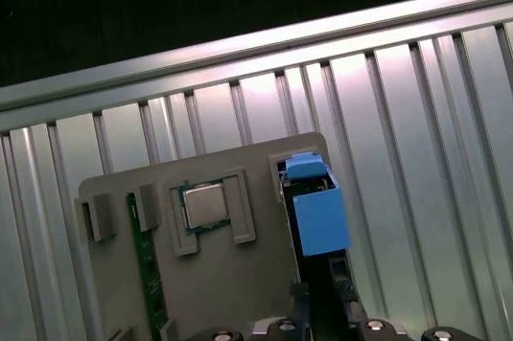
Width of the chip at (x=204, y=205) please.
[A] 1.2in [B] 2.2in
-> A
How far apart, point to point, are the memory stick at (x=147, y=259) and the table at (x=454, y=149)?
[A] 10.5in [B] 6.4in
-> A
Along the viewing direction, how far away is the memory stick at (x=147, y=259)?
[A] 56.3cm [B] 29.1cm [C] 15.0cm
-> B
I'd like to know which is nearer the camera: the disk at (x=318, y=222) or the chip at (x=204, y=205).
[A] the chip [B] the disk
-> B
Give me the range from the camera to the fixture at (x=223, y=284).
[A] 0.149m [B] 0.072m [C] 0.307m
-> C
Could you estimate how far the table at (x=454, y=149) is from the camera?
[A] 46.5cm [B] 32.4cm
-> B
